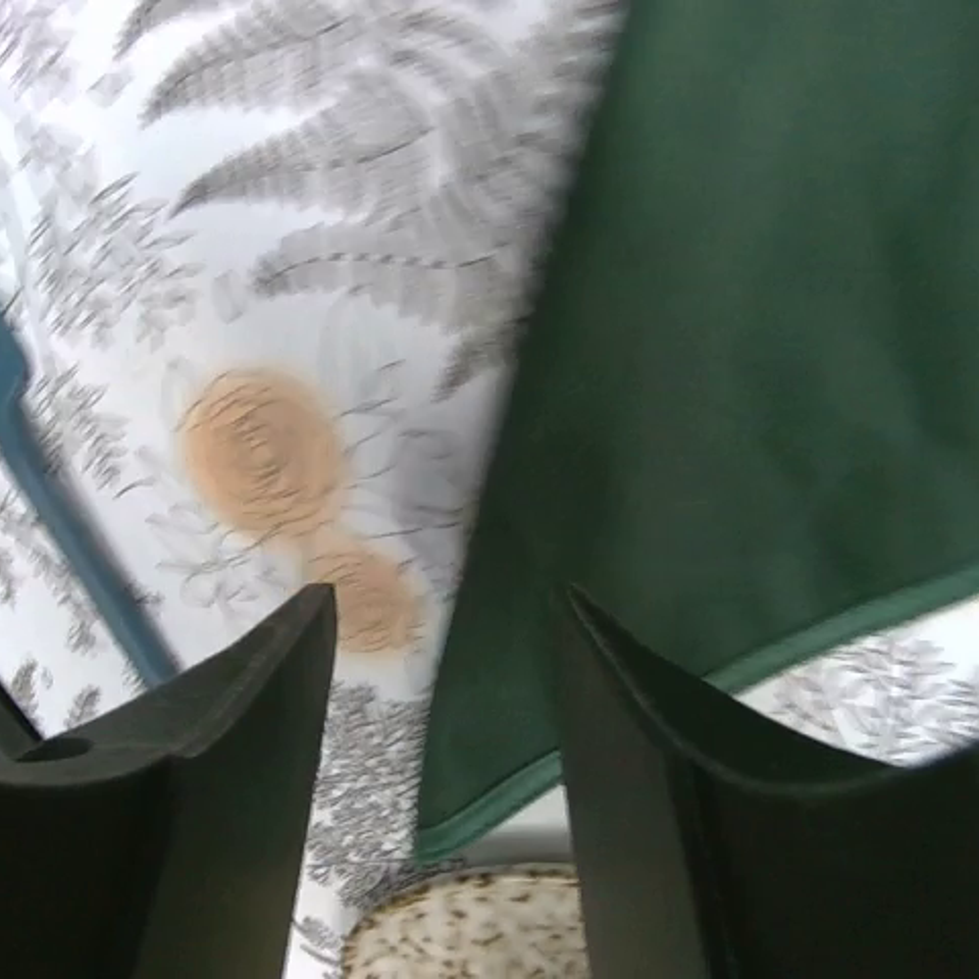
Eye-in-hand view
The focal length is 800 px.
Query: Horizontal alignment with the napkin seen at (x=798, y=427) requires moving which way, left or right?
Result: right
Query: remaining TCP advance to the napkin seen at (x=798, y=427)? A rough figure will do. Say it as you would aloud.
Result: twenty-six millimetres
